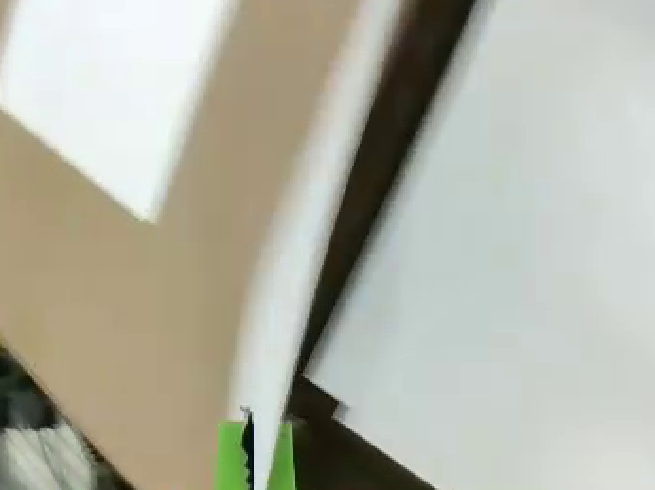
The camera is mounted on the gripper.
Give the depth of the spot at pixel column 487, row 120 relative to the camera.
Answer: ~279 millimeters
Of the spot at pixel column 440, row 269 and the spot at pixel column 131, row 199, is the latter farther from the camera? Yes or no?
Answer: yes
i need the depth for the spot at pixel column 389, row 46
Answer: ~295 millimeters
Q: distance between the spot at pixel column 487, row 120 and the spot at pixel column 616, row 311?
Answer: ~94 millimeters
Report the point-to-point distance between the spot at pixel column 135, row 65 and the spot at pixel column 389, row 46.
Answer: ~179 millimeters
